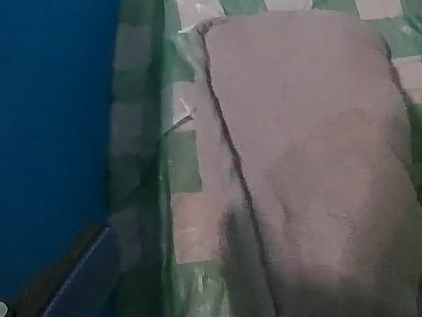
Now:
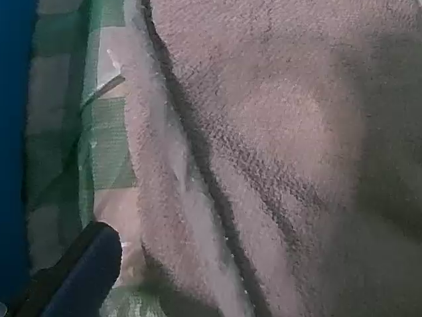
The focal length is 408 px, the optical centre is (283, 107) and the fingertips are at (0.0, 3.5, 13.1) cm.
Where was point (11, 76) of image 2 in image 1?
[96, 114]
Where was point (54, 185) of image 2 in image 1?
[133, 193]
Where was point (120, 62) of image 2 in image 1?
[190, 106]
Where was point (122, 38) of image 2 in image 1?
[190, 90]
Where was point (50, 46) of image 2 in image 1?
[126, 94]
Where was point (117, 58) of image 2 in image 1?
[188, 103]
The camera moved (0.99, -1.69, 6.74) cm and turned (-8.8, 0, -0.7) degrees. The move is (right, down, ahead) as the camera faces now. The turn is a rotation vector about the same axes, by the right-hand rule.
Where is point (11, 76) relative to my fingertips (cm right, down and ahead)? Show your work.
Same point in image 1: (96, 114)
Lens distortion: too large to triangulate
Depth by eye ~ 13.9 cm
Right of the camera ~ -11.1 cm
Down from the camera ~ -1.3 cm
From the fingertips = (right, down, depth) - fingertips = (-11.1, -1.3, 13.9) - (0.0, 3.5, 13.1) = (-11.1, -4.8, 0.8) cm
Would the fingertips close on that exact spot? no
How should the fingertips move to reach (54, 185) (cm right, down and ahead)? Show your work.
Same point in image 1: (133, 193)
Lens distortion: too large to triangulate
Depth by eye ~ 13.7 cm
Right of the camera ~ -8.8 cm
Down from the camera ~ 3.0 cm
From the fingertips = (right, down, depth) - fingertips = (-8.8, 3.0, 13.7) - (0.0, 3.5, 13.1) = (-8.8, -0.5, 0.6) cm
Would the fingertips close on that exact spot? no
